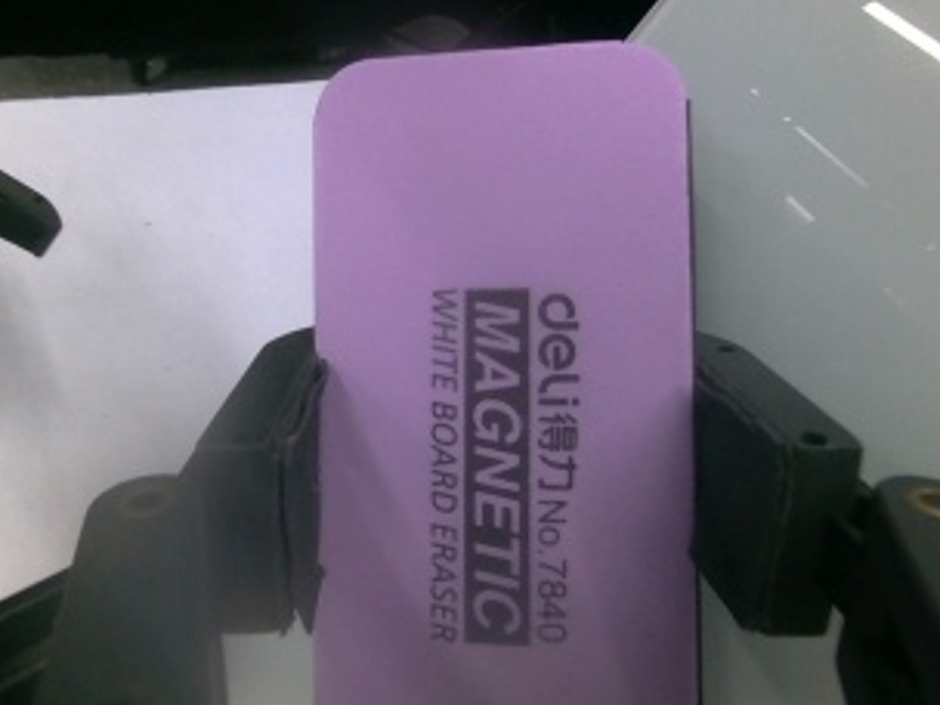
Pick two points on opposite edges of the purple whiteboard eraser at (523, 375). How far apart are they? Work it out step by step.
Actual size ≈ 4.7 cm
Endpoints: (329, 375), (691, 375)
Apparent size = 691 - 329 = 362 px
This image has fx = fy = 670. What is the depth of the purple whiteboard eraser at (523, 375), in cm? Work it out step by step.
Depth = focal length × actual size / apparent size = 670 × 4.7 / 362 = 8.7 cm
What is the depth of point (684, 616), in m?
0.08
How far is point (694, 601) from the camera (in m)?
0.08
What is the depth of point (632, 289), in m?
0.09
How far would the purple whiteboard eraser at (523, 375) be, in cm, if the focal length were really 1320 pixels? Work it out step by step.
Depth = focal length × actual size / apparent size = 1320 × 4.7 / 362 = 17.1 cm
